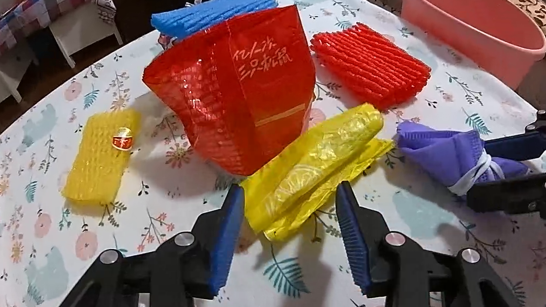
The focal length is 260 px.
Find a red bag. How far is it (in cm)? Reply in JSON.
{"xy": [242, 88], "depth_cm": 12.6}
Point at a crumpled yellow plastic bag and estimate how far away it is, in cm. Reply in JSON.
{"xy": [314, 165], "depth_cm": 13.2}
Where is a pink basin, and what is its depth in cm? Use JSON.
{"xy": [473, 19], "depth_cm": 34.1}
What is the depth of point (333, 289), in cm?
11.1
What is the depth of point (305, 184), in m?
0.127
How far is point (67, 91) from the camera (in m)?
0.206
